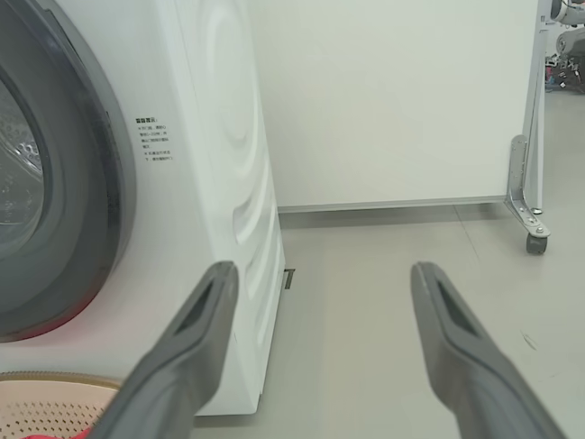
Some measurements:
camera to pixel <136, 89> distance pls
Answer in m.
0.461 metres

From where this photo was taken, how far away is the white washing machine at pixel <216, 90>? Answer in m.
0.603 metres

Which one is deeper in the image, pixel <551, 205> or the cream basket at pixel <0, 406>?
Pixel <551, 205>

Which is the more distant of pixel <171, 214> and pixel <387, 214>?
Pixel <387, 214>

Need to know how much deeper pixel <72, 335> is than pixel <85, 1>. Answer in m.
0.162 metres

